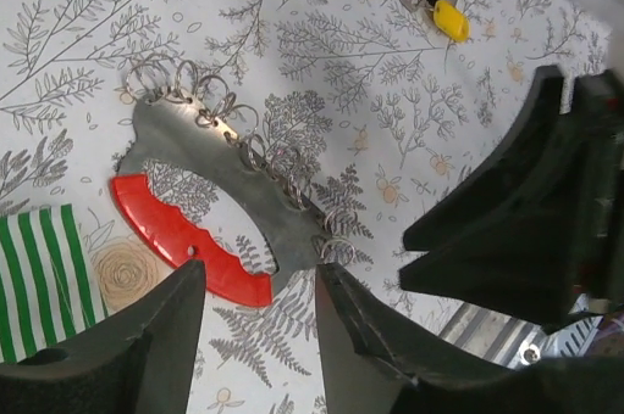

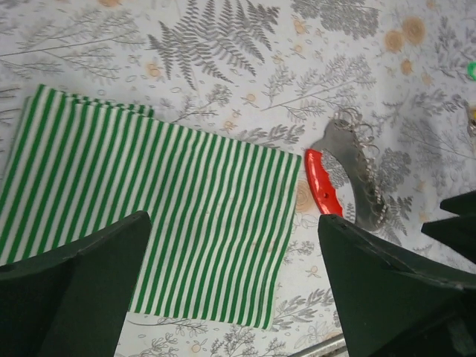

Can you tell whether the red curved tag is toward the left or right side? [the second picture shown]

Right.

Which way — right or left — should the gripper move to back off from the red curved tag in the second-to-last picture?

Right.

